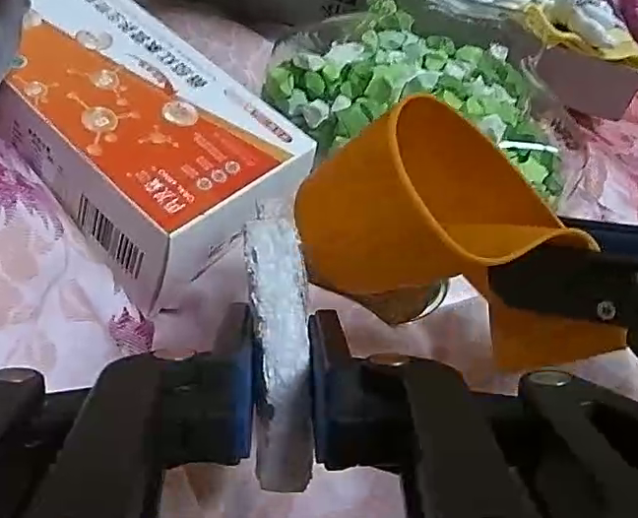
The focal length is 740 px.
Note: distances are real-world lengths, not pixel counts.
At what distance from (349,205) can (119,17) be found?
0.511 feet

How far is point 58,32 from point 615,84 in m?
0.299

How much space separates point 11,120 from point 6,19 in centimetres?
3.5

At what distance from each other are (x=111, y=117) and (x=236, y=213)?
5.3 cm

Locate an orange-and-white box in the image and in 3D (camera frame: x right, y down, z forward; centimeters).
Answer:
[157,153], at (-5.3, -3.4, 23.4)

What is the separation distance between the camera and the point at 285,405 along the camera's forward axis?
12.4 cm

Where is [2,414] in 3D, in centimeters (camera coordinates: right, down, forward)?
(-3.9, 2.1, 8.6)

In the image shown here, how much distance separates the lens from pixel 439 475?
77 mm

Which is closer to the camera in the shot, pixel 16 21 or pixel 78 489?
pixel 78 489

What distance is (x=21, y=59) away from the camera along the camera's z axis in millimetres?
239

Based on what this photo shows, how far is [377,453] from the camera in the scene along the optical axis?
10.5 centimetres

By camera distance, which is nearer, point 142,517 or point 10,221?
point 142,517

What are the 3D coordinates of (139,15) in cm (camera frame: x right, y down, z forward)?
(-7.3, -9.8, 28.1)

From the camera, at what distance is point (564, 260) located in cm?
18.0

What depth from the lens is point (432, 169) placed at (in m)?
0.196

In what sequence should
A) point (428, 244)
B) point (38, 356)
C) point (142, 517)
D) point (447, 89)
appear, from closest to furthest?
point (142, 517) → point (428, 244) → point (38, 356) → point (447, 89)

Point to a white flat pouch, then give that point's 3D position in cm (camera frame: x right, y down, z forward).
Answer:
(277, 310), at (-0.7, 0.9, 12.9)

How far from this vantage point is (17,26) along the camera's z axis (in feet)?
0.715

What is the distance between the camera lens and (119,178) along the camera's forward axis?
220 mm
